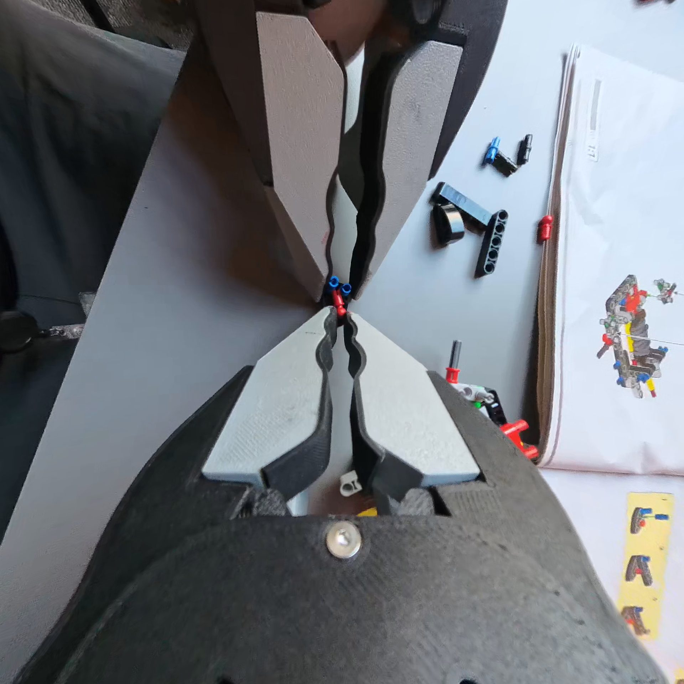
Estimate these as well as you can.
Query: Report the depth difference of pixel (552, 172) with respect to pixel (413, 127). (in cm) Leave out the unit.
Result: 8.0
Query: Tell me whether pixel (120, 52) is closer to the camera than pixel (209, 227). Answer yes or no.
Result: no
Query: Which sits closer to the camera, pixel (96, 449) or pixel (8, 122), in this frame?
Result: pixel (96, 449)
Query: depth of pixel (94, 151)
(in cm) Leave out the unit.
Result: 24.2
